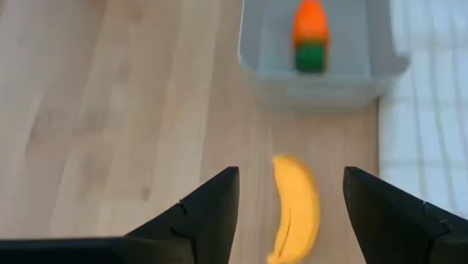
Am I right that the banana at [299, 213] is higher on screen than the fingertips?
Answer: No.
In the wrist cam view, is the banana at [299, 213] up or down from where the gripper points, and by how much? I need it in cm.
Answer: 8.8 cm down.
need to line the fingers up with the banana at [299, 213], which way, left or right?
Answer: Right.
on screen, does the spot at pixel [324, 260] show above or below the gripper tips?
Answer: Below.
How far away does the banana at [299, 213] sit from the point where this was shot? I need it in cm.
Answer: About 23.4 cm.
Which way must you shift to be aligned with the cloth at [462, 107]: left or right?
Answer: Right.
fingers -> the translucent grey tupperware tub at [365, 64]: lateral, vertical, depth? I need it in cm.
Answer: 9.5 cm to the right, 2.0 cm up and 21.6 cm forward.
